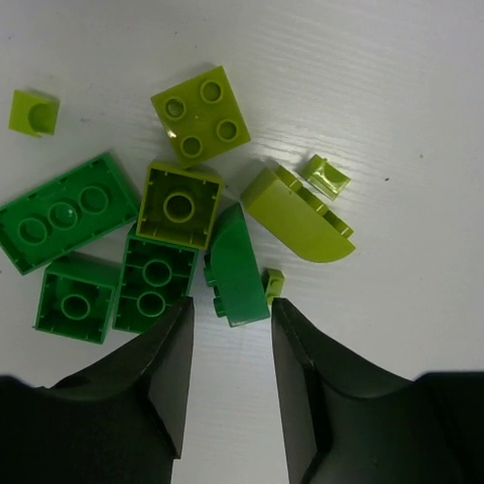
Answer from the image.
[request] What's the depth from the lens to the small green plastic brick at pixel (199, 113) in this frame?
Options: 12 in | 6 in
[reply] 6 in
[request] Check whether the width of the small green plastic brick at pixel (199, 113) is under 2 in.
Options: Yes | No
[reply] Yes
